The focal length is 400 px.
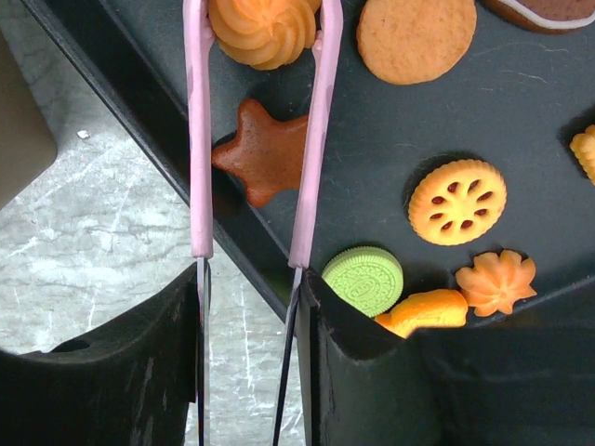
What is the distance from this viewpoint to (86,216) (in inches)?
7.58

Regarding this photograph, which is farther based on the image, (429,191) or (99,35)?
(429,191)

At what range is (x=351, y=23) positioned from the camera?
15.8cm

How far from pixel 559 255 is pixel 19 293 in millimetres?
299

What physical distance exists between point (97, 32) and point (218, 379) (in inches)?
8.35

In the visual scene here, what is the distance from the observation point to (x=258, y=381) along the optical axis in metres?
0.266

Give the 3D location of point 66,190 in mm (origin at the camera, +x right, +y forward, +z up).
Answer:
(-110, 185, 15)

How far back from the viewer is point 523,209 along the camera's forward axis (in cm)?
21.0

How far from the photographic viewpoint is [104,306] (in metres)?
0.223

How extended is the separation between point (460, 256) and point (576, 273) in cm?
7.1

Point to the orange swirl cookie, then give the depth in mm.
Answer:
(262, 28), 130 mm

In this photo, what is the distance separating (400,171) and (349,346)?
0.441 ft

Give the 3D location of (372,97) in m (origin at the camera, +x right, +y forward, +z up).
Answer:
(0.031, 0.174, 0.054)

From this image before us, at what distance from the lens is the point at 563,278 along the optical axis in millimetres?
237

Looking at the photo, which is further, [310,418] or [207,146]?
[207,146]

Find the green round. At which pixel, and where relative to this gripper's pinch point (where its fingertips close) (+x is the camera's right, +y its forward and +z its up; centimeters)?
(363, 280), offset (5.0, 6.5, -1.2)

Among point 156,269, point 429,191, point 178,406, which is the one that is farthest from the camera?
point 156,269

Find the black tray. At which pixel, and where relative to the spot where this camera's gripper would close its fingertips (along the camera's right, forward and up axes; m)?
[371,122], offset (0.048, 0.031, 0.062)

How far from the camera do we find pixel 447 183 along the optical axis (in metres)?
0.187

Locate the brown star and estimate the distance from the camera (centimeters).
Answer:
(268, 158), 17.1 centimeters

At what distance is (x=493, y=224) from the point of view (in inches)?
8.41
